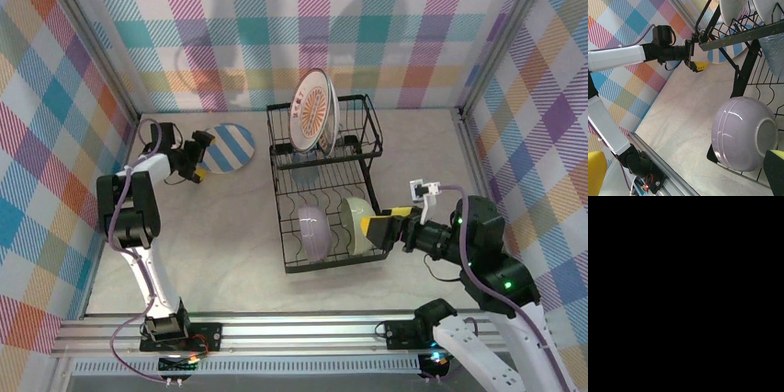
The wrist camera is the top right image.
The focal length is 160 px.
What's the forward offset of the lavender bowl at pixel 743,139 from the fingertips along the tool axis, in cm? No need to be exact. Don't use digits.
Fifteen centimetres.
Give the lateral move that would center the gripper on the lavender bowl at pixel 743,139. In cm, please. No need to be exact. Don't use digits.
Right by ten centimetres.
